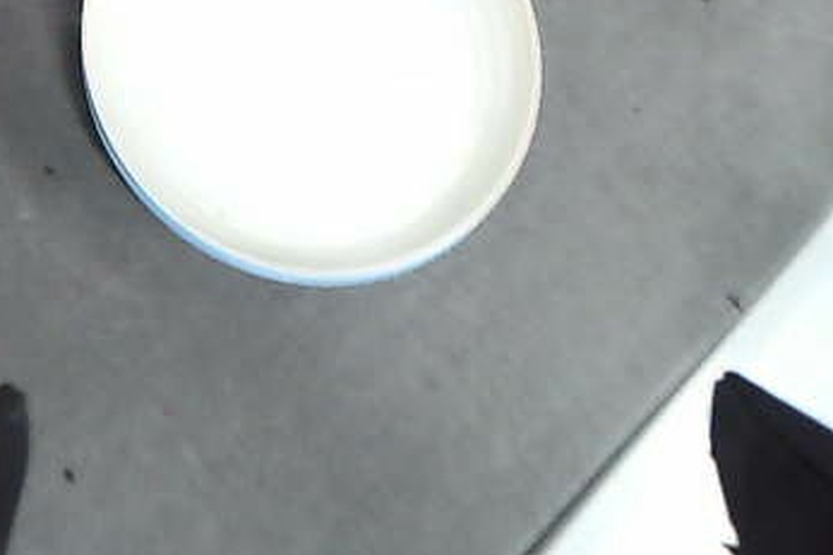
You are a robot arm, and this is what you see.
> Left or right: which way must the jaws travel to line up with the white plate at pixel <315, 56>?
Left.
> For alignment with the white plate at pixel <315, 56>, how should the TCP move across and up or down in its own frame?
1.1 inches left and 2.5 inches down.
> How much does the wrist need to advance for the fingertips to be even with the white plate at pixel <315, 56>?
14.6 inches.
